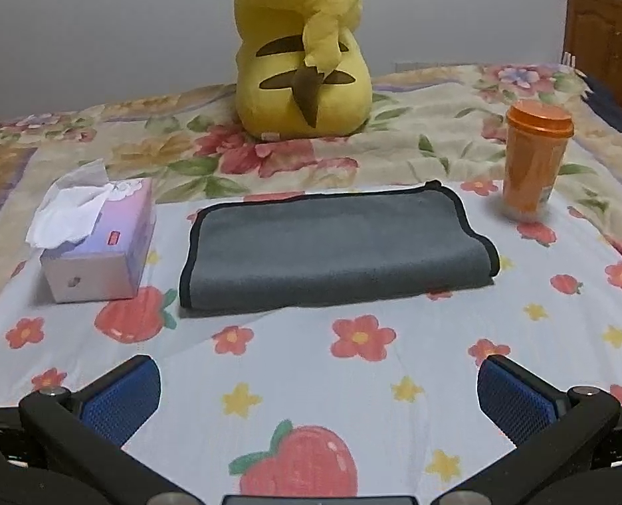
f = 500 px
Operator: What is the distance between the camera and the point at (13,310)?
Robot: 44.6 cm
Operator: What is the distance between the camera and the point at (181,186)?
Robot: 70.9 cm
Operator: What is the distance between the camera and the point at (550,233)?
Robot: 54.4 cm
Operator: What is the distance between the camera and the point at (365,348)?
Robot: 40.5 cm
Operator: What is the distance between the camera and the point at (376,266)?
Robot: 46.1 cm
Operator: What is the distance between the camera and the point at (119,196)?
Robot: 51.0 cm
